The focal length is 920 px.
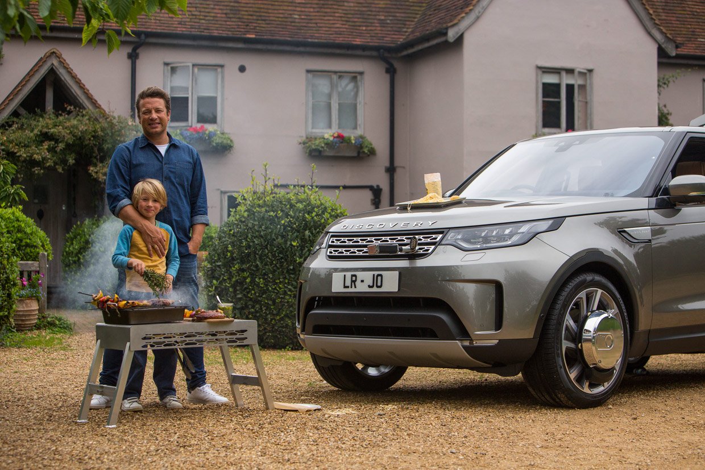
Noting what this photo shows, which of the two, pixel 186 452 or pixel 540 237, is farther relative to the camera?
pixel 540 237

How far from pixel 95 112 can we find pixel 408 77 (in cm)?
708

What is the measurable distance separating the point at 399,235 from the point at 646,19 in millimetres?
15855

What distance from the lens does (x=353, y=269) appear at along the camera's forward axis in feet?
19.1

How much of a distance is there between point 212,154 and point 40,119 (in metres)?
3.74

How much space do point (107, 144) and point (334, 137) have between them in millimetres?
5008

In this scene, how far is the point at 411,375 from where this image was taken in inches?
302

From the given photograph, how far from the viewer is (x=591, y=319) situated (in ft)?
18.5

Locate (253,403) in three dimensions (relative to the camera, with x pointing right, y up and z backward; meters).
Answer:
(-0.65, -1.11, -6.07)

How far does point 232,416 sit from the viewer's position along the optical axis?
546 centimetres

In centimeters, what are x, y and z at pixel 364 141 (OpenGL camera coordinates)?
(26, 201, -1984)

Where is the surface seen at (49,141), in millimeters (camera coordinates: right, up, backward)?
(-5397, 1662, -16438)

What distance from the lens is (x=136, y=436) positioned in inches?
190

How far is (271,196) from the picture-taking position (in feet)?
33.3

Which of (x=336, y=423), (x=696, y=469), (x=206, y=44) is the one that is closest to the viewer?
(x=696, y=469)

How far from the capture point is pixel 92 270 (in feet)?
50.8

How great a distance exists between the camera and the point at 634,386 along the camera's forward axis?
6.93 metres

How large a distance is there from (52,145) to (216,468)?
13.5 m

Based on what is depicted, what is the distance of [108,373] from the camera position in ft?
18.5

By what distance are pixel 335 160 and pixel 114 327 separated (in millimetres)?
14958

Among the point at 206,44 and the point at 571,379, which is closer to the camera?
the point at 571,379

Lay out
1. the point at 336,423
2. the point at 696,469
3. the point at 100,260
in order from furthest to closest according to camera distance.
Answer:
the point at 100,260
the point at 336,423
the point at 696,469

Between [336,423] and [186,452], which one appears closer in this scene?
[186,452]
